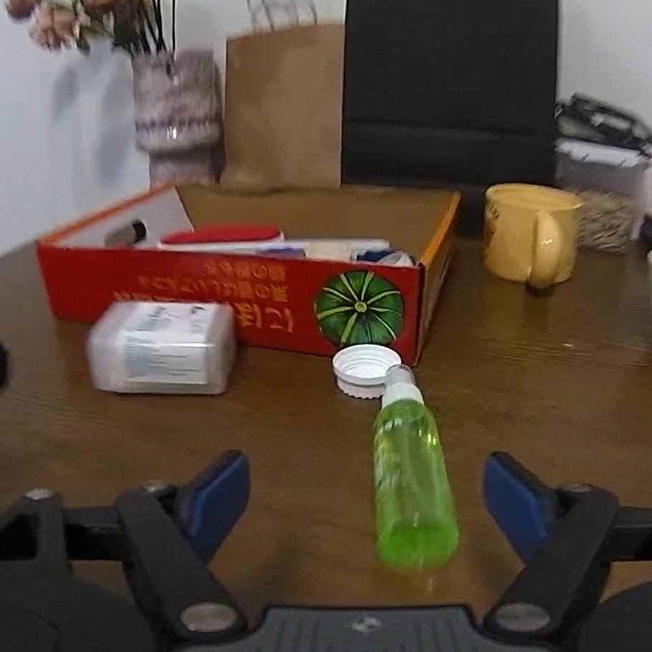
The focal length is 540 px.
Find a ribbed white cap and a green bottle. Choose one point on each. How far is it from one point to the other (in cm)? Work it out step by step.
Ribbed white cap: pixel (364, 367), depth ≈ 32.4 cm
Green bottle: pixel (414, 485), depth ≈ 21.1 cm
Gap in the image plane ≈ 4.7 cm
Depth gap = 32.4 - 21.1 = 11.3 cm
Total distance = √(gap in the image plane² + depth gap²) = √(4.7² + 11.3²) = 12.2 cm
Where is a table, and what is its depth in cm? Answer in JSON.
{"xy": [582, 406], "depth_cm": 31.0}
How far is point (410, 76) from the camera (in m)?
0.562
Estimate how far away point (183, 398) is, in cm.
31.6
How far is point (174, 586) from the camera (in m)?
0.062
